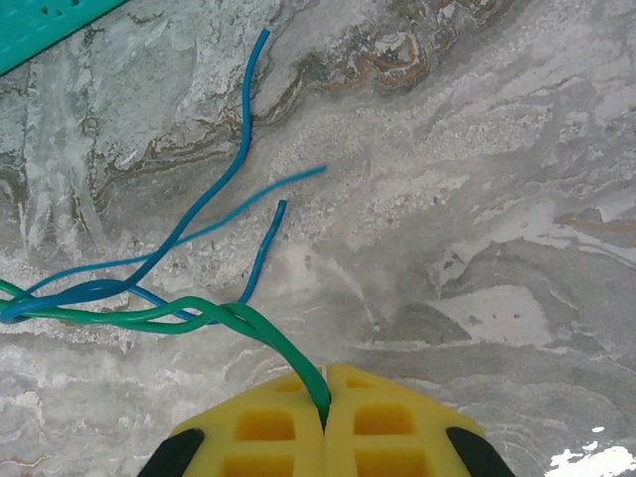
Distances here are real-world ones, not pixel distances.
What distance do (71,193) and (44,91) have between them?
5.5cm

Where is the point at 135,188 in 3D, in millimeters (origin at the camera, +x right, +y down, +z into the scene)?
(-79, -22, 167)

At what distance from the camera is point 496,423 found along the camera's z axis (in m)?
0.123

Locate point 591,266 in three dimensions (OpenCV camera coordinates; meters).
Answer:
(0.086, 0.009, 0.121)

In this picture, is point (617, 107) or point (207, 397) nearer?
point (617, 107)

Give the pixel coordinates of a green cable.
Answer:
(149, 318)

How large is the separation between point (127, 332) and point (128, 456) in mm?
49

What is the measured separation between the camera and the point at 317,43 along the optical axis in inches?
6.01

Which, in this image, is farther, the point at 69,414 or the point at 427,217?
the point at 69,414

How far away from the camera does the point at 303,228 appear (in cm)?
14.6

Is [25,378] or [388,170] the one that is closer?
[388,170]

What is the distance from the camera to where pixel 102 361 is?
0.531ft

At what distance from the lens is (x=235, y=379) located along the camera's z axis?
0.146m

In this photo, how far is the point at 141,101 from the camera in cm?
17.1

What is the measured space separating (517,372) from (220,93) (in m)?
0.152

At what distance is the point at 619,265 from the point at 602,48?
0.235 feet

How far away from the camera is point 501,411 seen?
0.123 meters

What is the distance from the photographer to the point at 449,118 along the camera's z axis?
0.137 metres
